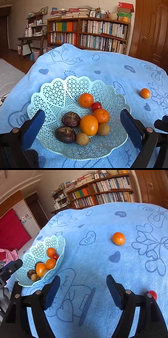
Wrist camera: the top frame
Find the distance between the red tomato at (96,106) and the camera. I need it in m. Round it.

0.23 m, roughly.

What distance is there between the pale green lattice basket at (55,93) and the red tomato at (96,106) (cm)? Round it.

~11 cm

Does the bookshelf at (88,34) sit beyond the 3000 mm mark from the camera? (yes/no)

no

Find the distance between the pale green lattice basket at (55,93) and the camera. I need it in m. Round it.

It's about 0.24 m away.

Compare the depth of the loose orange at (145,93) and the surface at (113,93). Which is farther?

The loose orange at (145,93), I'd say.

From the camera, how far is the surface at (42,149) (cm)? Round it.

Close to 13 cm.

